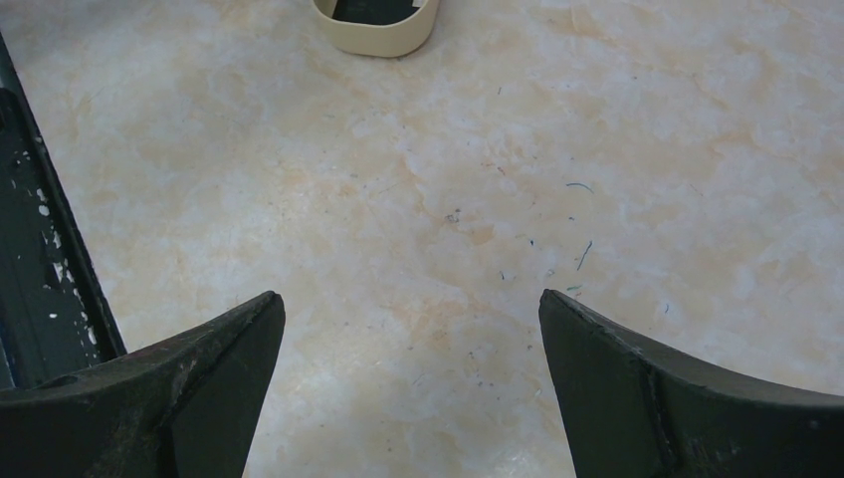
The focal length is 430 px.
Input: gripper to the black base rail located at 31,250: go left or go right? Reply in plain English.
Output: To grasp the black base rail located at 31,250, the jaws have to slide left.
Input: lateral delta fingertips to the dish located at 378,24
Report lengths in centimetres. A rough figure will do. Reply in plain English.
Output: To be in line with the dish located at 378,24, the fingertips should slide 3 cm to the left.
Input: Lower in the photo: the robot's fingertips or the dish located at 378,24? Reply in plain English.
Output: The robot's fingertips are lower in the photo.
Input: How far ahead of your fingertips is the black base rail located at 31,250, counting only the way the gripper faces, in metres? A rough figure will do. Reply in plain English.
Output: The axial distance from the jaws to the black base rail located at 31,250 is 0.14 m.
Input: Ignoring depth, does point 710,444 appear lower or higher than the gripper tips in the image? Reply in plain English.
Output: In the image, point 710,444 appears lower than the gripper tips.
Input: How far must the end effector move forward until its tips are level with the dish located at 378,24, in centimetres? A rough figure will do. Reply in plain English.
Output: Ignoring sideways offset, the dish located at 378,24 is ahead of the fingertips along the gripper's axis by 30 cm.
